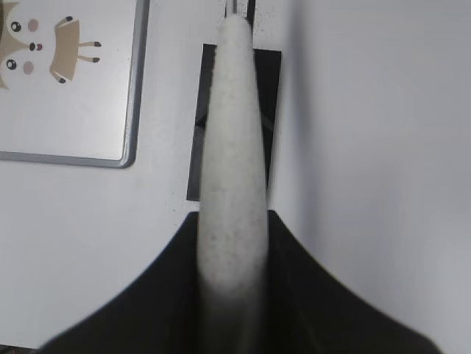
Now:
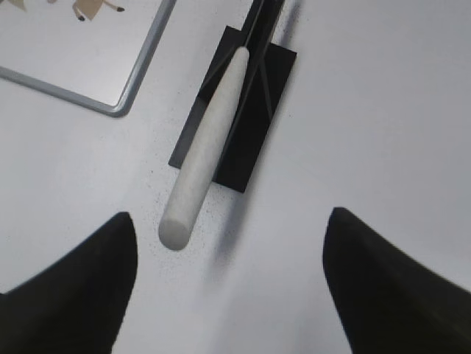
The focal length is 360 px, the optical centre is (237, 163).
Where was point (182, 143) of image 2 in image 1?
[193, 176]
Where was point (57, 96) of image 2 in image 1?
[64, 164]
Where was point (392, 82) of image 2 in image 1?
[388, 52]
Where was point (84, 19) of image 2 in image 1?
[64, 81]
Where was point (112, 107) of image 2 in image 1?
[119, 160]
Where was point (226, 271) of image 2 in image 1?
hidden
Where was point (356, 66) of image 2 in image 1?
[346, 46]
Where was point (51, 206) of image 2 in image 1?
[92, 266]
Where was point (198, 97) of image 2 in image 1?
[196, 126]
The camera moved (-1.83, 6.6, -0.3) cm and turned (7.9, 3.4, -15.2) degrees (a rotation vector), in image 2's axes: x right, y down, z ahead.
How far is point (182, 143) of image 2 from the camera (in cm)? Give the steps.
Match in image 1: (193, 176)
Lens distortion: small
With the camera's turn undone = (193, 176) rotated by (-7.9, -3.4, 15.2) degrees = (162, 211)
Parallax in y = 211 − 143 = 68 px
Pixels from centre = 211 − 163 = 48 px
Depth = (focal length × move down − pixels from centre × move ahead) ÷ parallax = (360 × 6.6 − 48 × (-0.3)) ÷ 68 = (2376 − (-14.4)) ÷ 68 = 2390.4 ÷ 68 = 35.2 cm
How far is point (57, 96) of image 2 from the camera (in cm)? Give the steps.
Match in image 1: (64, 164)
Lens distortion: small
With the camera's turn undone = (64, 164) rotated by (-7.9, -3.4, 15.2) degrees = (36, 164)
Parallax in y = 164 − 96 = 68 px
Pixels from centre = 164 − 163 = 1 px
Depth = (focal length × move down − pixels from centre × move ahead) ÷ parallax = (360 × 6.6 − 1 × (-0.3)) ÷ 68 = (2376 − (-0.3)) ÷ 68 = 2376.3 ÷ 68 = 34.9 cm
